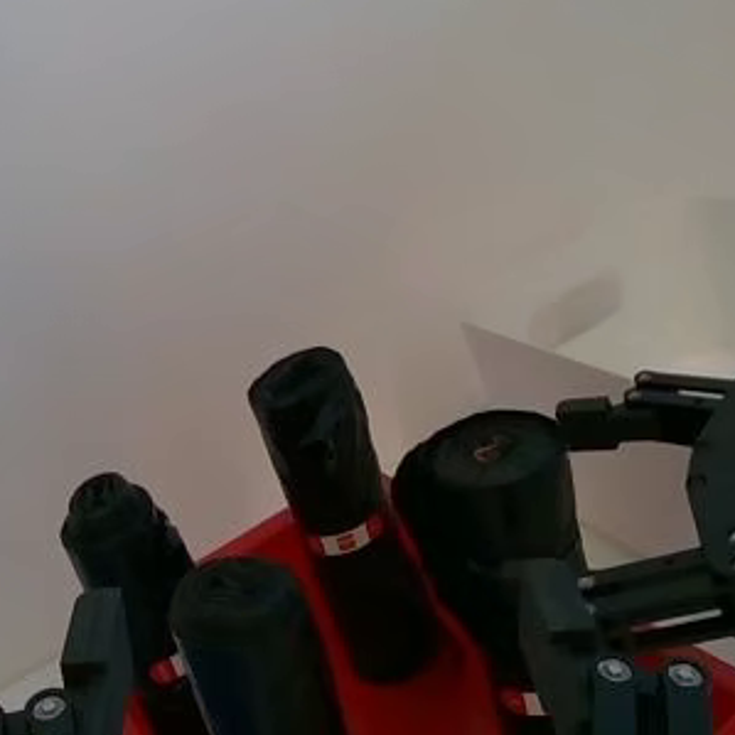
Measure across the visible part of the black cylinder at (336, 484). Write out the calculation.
Actual size: about 15.8 cm
Edges: (289, 357), (407, 678)
Size in pixels = sqrt((407 - 289)^2 + (678 - 357)^2) = 342 px
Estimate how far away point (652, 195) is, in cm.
69.9
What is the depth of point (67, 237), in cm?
50.2
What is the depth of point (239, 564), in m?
0.293
